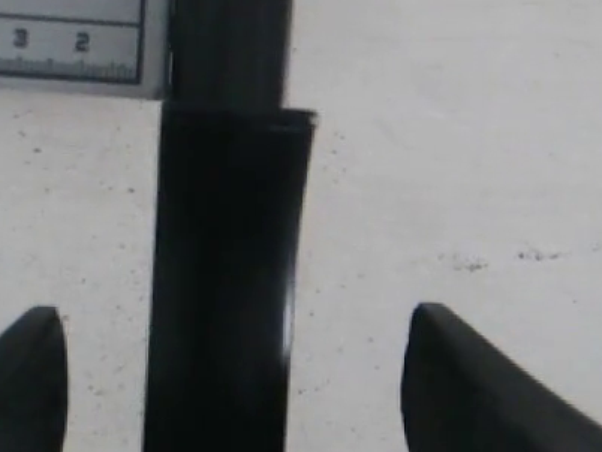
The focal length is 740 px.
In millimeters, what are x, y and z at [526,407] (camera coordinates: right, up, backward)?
(26, -21, -91)

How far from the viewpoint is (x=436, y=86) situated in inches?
6.58

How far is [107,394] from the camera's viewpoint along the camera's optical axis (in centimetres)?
16.9

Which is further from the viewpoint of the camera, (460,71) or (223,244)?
(460,71)

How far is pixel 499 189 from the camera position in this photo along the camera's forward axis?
17.3 cm

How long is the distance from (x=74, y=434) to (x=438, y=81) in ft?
0.375

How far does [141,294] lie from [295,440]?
50 mm

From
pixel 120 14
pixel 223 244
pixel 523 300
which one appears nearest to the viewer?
pixel 223 244

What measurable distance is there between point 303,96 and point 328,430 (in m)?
0.078

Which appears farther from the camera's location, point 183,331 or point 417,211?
point 417,211

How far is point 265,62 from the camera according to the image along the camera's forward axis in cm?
9.4

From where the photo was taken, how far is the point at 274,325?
9.3 centimetres

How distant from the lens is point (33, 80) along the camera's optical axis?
119mm

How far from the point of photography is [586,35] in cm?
17.0

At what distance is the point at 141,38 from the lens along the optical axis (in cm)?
12.0

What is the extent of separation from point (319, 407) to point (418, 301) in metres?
0.034

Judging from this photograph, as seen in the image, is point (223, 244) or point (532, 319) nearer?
point (223, 244)

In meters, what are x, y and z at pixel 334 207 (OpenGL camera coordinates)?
(0.008, 0.004, -0.169)

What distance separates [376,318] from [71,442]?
75 mm

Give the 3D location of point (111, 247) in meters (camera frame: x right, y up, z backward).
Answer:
(-0.042, -0.005, -0.163)

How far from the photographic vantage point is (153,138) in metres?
0.160

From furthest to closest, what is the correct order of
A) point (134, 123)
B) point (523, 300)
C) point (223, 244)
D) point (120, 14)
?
1. point (523, 300)
2. point (134, 123)
3. point (120, 14)
4. point (223, 244)

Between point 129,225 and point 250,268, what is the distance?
0.079 m
